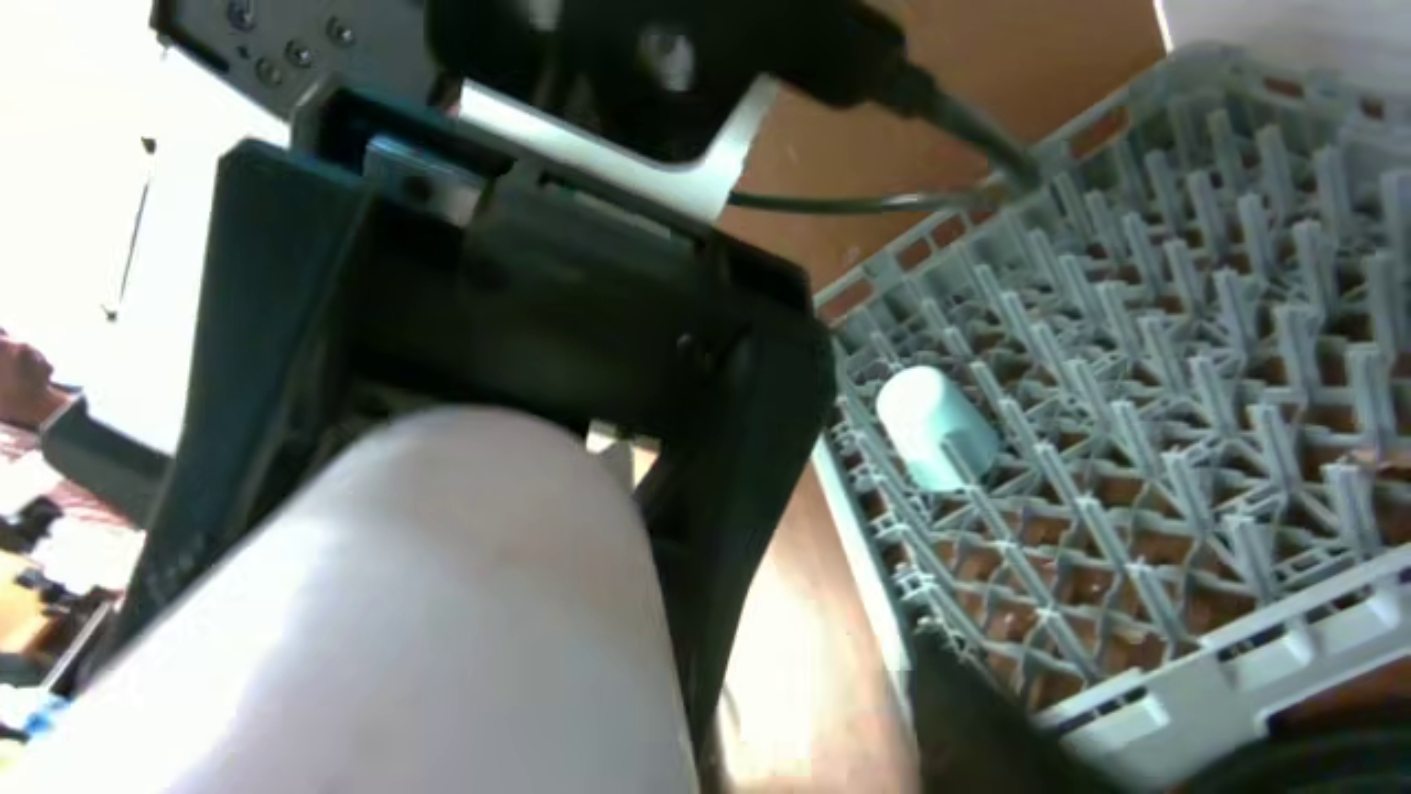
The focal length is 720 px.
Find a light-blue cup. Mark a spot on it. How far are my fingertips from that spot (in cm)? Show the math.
Where the fingertips would meet: at (697, 657), depth: about 9.5 cm
Light-blue cup: at (931, 426), depth: about 53.8 cm
Ahead = object depth - fingertip depth = 53.8 - 9.5 = 44.3 cm
Right of the fingertips: about 17.5 cm
Down from the fingertips: about -1.0 cm
Straight-line distance = sqrt(ahead^2 + right^2 + down^2) = sqrt(44.3^2 + 17.5^2 + (-1.0)^2) = 47.6 cm
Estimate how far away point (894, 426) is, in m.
0.554
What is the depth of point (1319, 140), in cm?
54.2
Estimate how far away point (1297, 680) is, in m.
0.346
